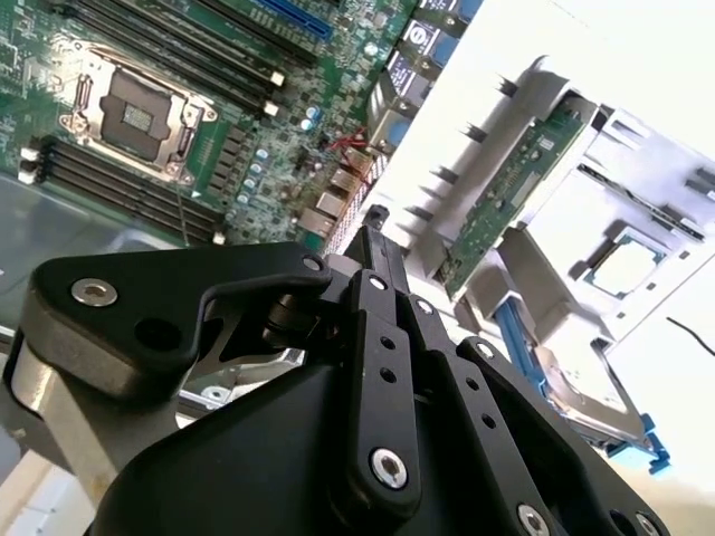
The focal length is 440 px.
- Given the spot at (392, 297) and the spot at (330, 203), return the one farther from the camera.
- The spot at (330, 203).
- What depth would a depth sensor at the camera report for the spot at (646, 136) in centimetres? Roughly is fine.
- Approx. 32 cm.
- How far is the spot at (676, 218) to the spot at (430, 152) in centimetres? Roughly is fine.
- Approx. 21 cm.
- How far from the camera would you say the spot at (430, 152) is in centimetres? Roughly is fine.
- Approx. 36 cm.
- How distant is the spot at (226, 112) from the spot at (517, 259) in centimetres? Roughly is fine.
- Approx. 25 cm.
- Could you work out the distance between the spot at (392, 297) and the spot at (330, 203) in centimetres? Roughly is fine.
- Approx. 22 cm.
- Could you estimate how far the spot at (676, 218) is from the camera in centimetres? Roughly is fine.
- Approx. 36 cm.
